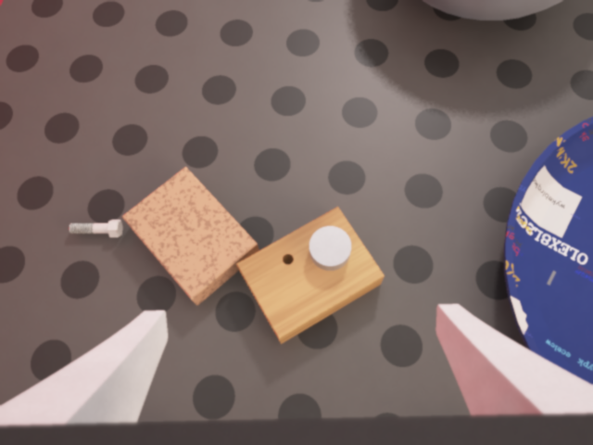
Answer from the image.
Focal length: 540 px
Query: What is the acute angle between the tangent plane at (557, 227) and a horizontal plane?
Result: 0 deg
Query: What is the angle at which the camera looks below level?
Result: 69 deg
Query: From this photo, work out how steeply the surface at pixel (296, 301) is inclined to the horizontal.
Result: 0 deg
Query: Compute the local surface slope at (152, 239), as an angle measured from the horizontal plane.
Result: 0 deg
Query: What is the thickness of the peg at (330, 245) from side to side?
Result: 2.2 cm
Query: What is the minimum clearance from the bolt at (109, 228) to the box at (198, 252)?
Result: 0.5 cm
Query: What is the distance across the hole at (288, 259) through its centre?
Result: 0.6 cm
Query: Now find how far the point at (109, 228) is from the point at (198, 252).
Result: 5.8 cm
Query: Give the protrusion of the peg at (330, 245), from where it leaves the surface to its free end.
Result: 0.9 cm
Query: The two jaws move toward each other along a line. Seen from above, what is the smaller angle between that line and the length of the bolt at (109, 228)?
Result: 2 deg
